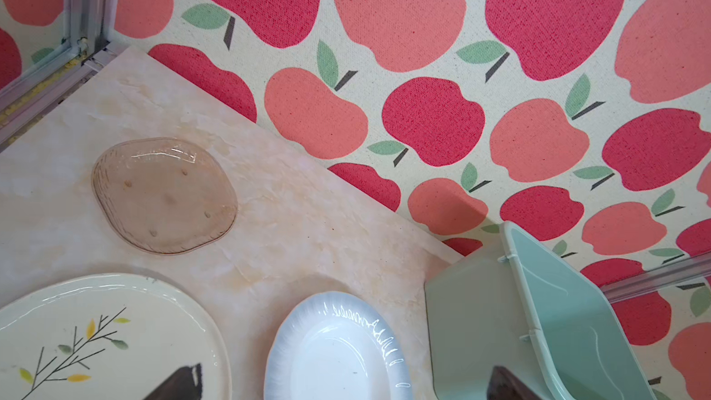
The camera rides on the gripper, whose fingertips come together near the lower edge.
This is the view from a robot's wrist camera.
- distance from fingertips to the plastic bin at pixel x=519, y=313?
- It measures 40.2 cm.
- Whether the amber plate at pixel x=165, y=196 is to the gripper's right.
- No
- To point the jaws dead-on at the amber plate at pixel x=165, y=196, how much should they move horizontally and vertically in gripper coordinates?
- To line the gripper up with the amber plate at pixel x=165, y=196 in its own frame, it should move 21.8 cm to the left and 7.0 cm down.
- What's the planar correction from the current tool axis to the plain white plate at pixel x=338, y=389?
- It's 0.6 cm to the left and 28.1 cm down in the gripper's frame.
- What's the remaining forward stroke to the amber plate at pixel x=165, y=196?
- That'd be 27.8 cm.
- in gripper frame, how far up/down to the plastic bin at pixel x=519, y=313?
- The gripper's vertical error to the plastic bin at pixel x=519, y=313, expressed in its own frame, is 21.6 cm down.
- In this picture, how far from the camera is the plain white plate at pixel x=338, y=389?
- I'd estimate 38.8 cm.
